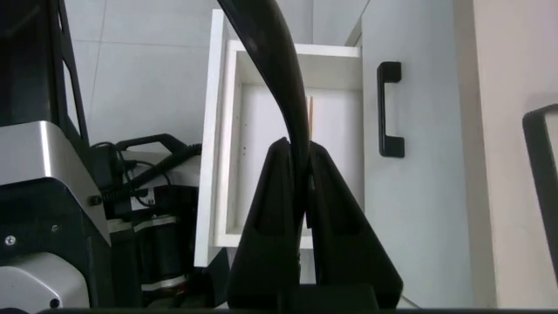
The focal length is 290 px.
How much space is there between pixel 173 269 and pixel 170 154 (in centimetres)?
27.9

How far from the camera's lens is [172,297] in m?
0.726

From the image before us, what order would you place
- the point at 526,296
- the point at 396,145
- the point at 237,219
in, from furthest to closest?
the point at 237,219, the point at 396,145, the point at 526,296

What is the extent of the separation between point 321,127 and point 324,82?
0.281 ft

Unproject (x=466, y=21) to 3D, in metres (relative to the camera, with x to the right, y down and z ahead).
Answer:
(0.122, -0.087, 0.182)

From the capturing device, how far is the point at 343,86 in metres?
0.532

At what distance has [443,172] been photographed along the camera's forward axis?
216mm

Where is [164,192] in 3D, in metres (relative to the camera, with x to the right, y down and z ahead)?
(-0.273, 0.088, 0.693)

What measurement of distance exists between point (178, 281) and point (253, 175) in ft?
1.180

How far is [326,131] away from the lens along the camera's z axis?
528 mm

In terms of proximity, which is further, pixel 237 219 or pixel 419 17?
pixel 237 219

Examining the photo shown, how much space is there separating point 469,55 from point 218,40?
305 mm

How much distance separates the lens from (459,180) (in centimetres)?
19.7

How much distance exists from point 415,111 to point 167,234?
24.84 inches

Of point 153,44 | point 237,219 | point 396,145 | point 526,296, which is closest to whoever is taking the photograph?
point 526,296

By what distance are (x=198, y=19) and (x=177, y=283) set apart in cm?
81.0

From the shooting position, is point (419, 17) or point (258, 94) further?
point (258, 94)

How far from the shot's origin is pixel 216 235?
0.411 meters

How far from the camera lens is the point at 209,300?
67.2 centimetres

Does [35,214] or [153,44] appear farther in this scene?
[153,44]

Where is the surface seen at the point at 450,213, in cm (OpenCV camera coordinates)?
(12.6, 4.2, 20.6)

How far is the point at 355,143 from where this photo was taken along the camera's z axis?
1.713 feet

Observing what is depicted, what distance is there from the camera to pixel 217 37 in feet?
1.276
